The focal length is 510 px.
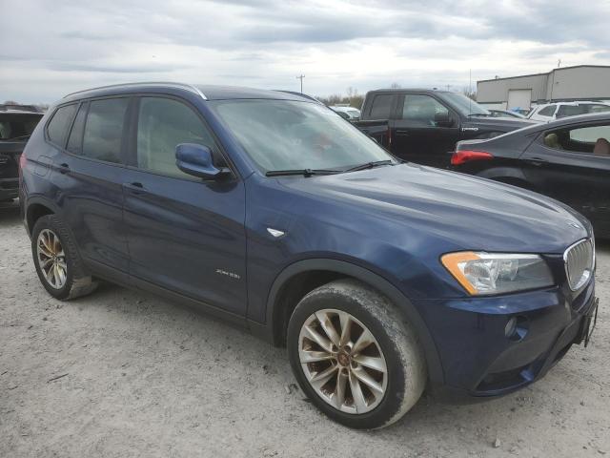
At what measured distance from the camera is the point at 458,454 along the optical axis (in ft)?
7.84

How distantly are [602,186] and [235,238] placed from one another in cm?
409

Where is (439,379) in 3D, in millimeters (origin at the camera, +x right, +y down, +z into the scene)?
(598, 665, 2248)

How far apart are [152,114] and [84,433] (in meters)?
1.98

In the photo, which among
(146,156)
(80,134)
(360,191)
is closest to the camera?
(360,191)

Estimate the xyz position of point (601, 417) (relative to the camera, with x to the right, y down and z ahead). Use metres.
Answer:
(1.54, 0.97, 2.63)

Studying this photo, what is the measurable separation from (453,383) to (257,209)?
1.28m

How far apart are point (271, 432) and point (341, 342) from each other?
1.95ft

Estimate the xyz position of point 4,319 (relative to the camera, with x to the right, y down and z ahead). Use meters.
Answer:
(-2.38, 0.71, 4.01)

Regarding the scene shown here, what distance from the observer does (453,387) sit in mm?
2230

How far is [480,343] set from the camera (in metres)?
2.12

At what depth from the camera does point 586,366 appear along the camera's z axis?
3.12m

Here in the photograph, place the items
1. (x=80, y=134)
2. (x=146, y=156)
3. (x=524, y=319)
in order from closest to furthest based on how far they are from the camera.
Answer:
(x=524, y=319)
(x=146, y=156)
(x=80, y=134)

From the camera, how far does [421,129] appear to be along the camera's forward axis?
28.2 feet

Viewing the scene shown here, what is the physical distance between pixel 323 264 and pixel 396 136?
6.83 meters

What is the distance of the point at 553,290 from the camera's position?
7.38 ft

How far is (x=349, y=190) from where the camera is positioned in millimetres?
2674

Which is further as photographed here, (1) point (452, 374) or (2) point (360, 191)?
(2) point (360, 191)

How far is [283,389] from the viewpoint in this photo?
2.96 meters

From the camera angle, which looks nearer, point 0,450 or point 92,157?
point 0,450

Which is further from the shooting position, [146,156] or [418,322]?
[146,156]

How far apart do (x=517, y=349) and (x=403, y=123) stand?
7115 mm

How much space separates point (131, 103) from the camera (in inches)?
140
